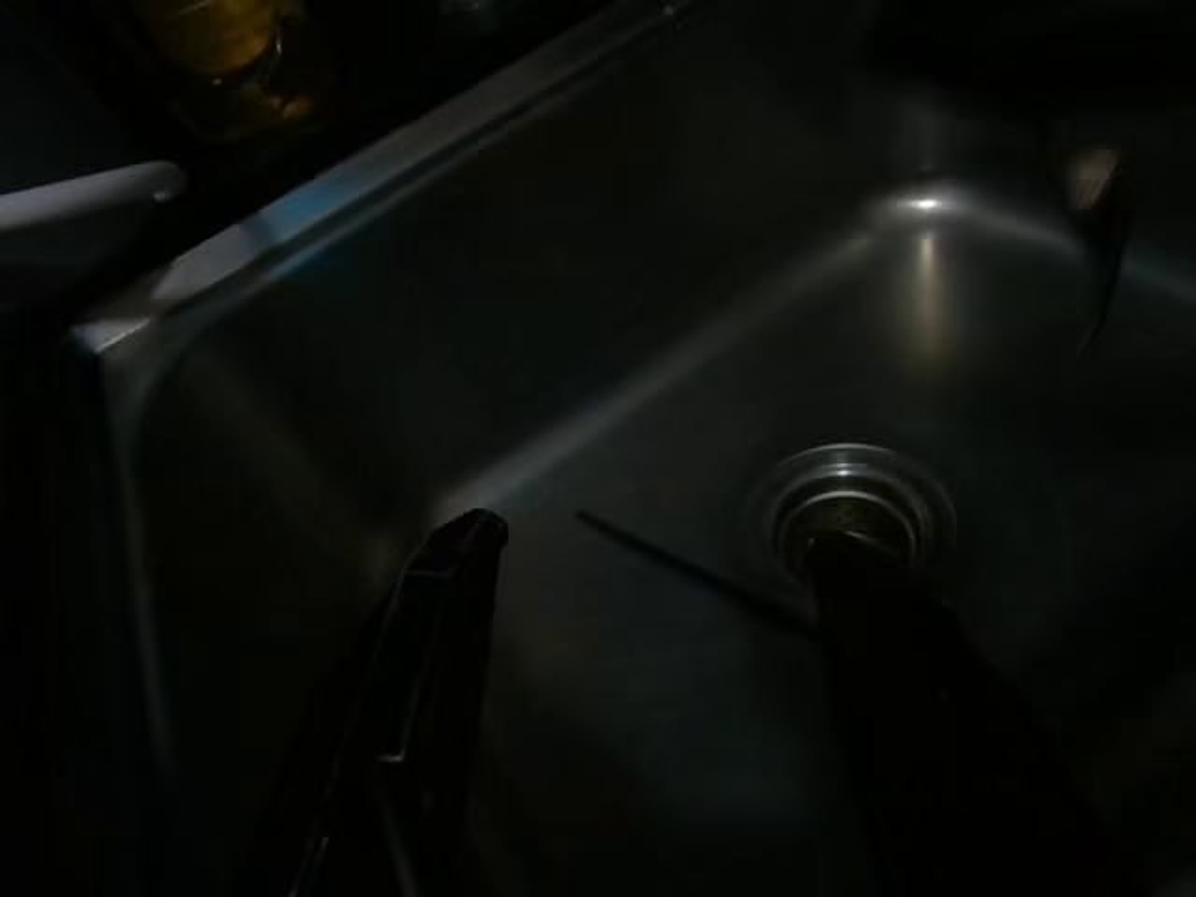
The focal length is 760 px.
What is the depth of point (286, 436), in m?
0.350
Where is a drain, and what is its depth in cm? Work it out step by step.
Position in the image: (869, 494)
Endpoints: (755, 555), (936, 481)
Apparent size = √((936 − 755)² + (555 − 481)²) = 196 px
Real size ≈ 10.5 cm
Distance from the camera = focal length × real size ÷ apparent size = 760 × 10.5 ÷ 196 = 40.7 cm
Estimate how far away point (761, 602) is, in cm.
38.2
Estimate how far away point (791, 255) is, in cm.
47.9
